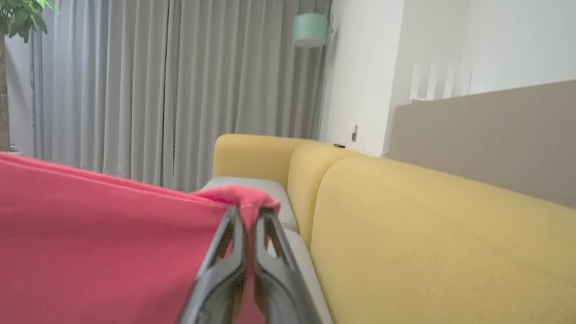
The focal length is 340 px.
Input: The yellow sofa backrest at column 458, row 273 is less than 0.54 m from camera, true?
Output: yes
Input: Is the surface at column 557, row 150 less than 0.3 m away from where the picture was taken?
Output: no
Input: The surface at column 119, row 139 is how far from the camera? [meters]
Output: 3.32
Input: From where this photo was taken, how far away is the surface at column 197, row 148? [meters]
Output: 3.39
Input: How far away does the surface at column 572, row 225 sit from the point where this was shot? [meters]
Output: 0.37
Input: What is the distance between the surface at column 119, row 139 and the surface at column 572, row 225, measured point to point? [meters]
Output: 3.59
